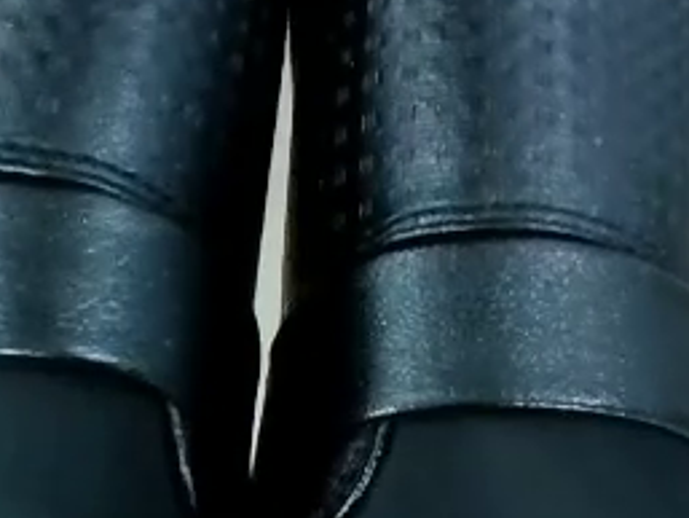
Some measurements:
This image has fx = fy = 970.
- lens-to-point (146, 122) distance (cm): 12.3
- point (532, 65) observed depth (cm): 12.6
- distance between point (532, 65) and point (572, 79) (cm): 0.6
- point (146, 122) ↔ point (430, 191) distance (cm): 3.7
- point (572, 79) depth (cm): 12.6
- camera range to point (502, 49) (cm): 12.7
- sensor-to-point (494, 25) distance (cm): 12.8
